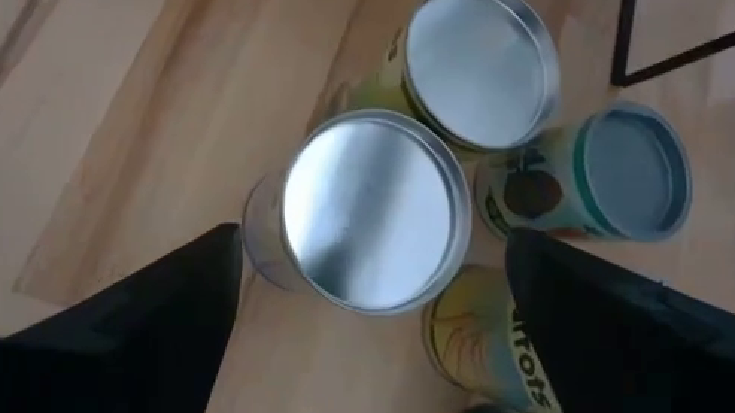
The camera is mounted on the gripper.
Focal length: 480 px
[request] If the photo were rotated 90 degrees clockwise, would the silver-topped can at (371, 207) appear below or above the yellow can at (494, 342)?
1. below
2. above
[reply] 2
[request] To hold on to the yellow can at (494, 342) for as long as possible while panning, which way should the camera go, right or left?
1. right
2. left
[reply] 1
